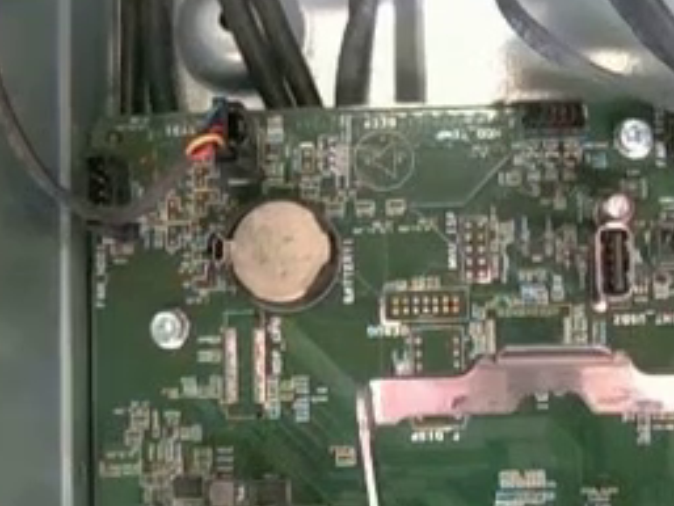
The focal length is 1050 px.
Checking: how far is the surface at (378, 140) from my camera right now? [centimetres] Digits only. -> 21.6
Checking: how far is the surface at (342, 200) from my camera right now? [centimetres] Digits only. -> 21.6
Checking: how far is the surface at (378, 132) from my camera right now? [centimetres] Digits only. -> 21.7
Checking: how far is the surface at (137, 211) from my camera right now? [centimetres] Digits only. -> 20.6
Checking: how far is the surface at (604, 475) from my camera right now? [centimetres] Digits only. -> 19.7
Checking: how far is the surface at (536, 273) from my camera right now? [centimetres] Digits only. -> 20.6
